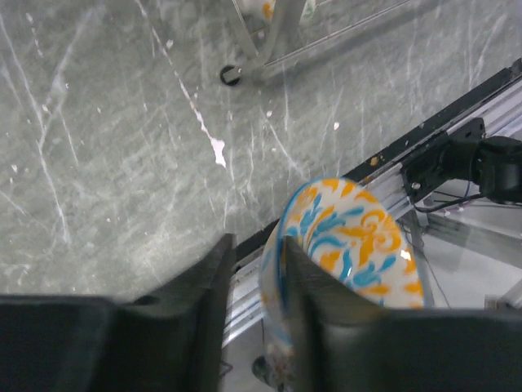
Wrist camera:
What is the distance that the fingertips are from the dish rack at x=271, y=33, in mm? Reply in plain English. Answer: Straight-line range from the fingertips to the dish rack at x=271, y=33: 163 mm.
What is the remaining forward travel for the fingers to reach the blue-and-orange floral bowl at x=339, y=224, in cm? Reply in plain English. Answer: The axial distance from the jaws to the blue-and-orange floral bowl at x=339, y=224 is 3.4 cm.
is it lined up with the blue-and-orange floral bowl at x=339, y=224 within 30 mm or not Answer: no
